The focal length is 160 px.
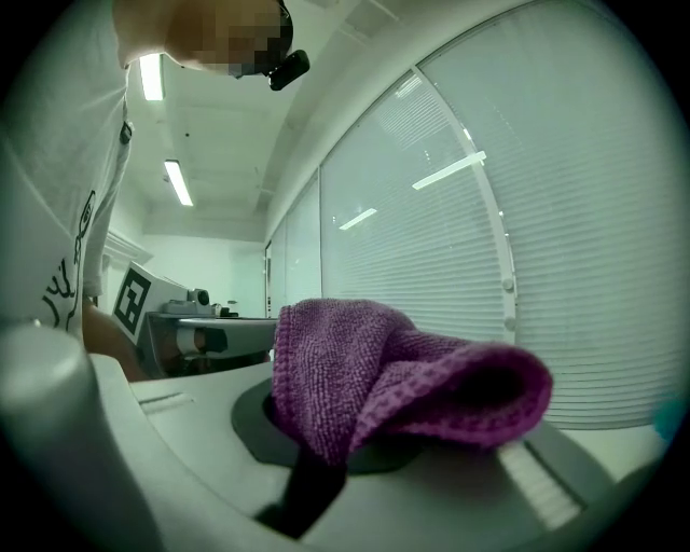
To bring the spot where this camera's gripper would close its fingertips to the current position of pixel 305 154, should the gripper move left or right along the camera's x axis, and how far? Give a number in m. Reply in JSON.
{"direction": "left", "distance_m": 0.450}

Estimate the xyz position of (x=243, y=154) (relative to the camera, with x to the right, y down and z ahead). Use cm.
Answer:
(-167.9, -196.6, 217.0)

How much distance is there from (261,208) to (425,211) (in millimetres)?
4547

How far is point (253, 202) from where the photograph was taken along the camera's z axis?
3.630 meters

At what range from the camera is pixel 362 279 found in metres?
0.905

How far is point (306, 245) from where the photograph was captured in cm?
159.2

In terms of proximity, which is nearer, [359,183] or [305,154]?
[359,183]

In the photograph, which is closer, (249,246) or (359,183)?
(359,183)

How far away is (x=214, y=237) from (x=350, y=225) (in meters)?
3.993

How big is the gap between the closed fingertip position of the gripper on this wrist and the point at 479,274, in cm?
56.0

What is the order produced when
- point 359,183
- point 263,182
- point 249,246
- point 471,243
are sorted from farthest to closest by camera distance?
point 249,246 > point 263,182 > point 359,183 > point 471,243

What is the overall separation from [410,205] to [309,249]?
1.063 meters

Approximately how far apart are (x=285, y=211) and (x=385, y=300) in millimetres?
2218

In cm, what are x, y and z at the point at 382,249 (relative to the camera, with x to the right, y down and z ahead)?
(20.0, -10.4, 79.3)

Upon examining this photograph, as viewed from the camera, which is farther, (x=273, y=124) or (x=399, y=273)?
(x=273, y=124)

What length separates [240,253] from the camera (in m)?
3.698

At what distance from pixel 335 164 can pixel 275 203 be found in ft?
7.884

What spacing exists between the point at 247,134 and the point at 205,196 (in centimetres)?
217.5

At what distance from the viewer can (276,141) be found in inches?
82.79

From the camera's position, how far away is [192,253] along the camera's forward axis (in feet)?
9.906

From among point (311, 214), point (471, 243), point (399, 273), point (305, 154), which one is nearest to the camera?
point (471, 243)

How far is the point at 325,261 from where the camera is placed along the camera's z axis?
50.07 inches

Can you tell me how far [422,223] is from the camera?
2.017 feet

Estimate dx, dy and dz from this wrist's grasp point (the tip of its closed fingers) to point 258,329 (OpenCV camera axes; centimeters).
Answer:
(-6.3, -0.3, 1.7)

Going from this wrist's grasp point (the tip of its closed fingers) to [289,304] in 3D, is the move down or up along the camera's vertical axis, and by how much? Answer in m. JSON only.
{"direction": "down", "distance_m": 0.389}

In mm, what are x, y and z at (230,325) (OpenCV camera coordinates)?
(-90, 44, 112)

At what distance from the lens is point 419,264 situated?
2.045 feet
